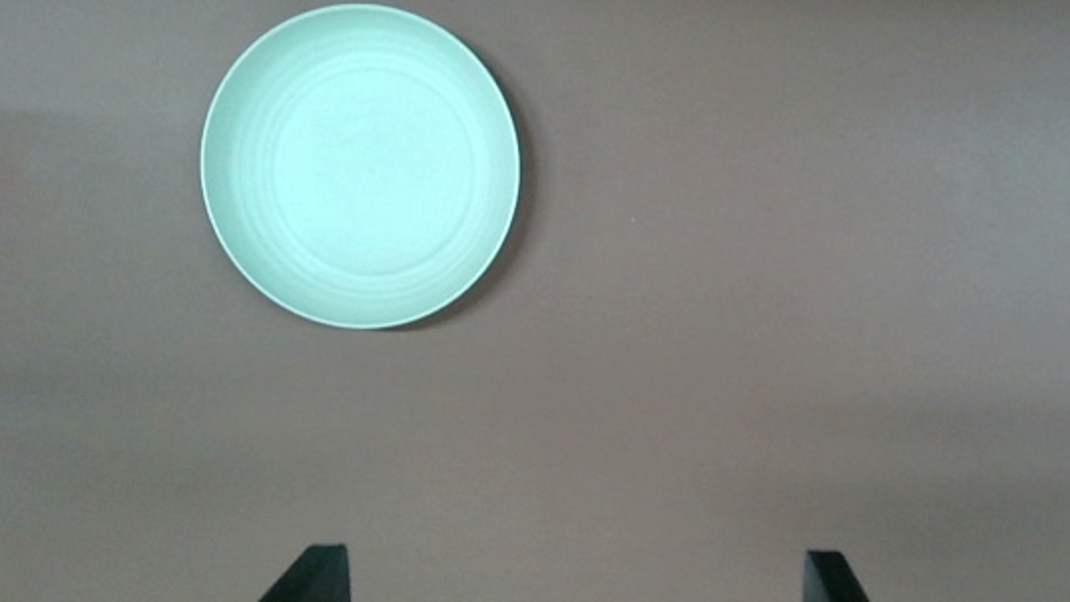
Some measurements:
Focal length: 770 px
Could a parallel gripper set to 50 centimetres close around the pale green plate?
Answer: Yes
